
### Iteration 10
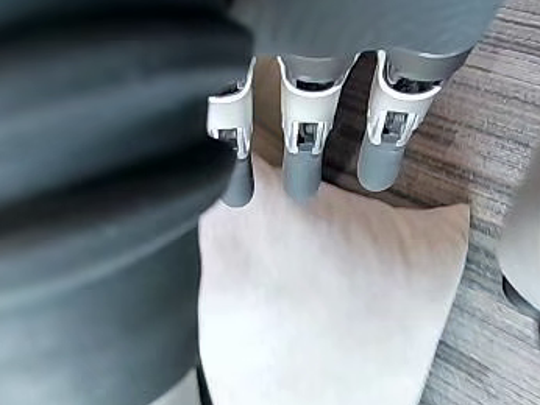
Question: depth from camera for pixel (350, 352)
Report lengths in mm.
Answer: 438

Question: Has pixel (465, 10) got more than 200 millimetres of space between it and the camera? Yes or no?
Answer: no

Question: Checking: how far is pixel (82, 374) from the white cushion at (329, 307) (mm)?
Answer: 383


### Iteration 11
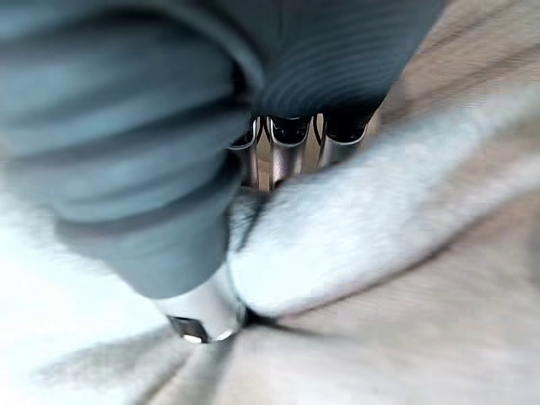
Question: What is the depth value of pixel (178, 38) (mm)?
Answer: 37

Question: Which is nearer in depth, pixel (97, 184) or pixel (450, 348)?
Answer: pixel (97, 184)

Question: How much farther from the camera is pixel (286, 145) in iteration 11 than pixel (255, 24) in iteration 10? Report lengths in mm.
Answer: 25

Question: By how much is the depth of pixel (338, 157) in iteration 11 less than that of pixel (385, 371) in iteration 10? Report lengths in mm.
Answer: 375

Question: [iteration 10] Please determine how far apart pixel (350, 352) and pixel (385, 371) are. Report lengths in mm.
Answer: 57

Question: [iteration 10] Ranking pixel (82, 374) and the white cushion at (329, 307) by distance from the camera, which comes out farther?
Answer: white cushion at (329, 307)

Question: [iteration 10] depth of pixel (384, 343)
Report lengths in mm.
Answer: 463

